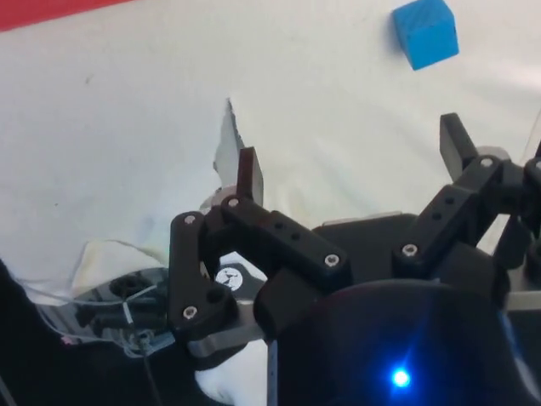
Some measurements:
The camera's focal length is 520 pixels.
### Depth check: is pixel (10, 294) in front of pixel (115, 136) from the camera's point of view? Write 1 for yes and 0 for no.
0

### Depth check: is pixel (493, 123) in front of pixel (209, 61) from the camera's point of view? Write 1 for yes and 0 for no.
0

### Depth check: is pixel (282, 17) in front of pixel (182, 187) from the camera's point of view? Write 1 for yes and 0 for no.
1

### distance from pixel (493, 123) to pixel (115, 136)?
approx 0.488 metres

